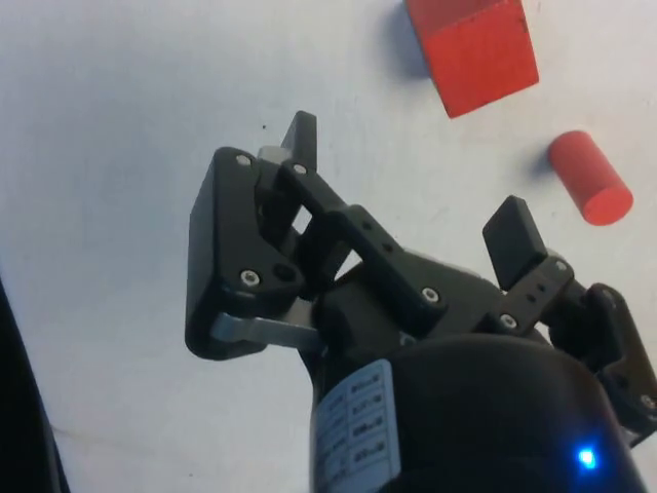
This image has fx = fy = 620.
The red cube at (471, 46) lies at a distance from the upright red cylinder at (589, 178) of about 4.7 inches.
